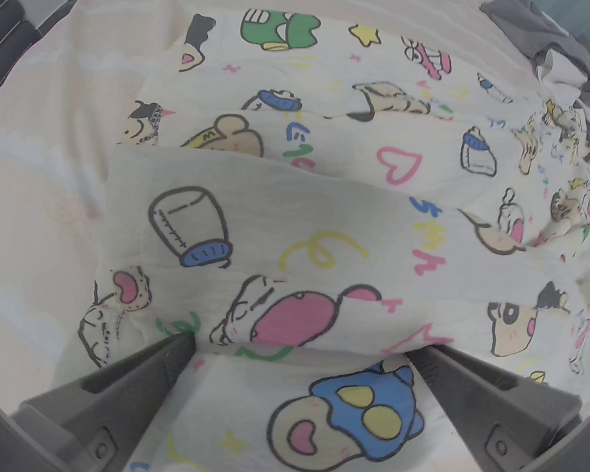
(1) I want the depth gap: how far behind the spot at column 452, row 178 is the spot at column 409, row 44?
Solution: about 30 mm
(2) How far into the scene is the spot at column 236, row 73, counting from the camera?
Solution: about 97 mm
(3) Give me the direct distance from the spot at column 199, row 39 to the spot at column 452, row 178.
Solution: about 164 mm
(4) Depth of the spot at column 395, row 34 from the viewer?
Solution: about 131 mm
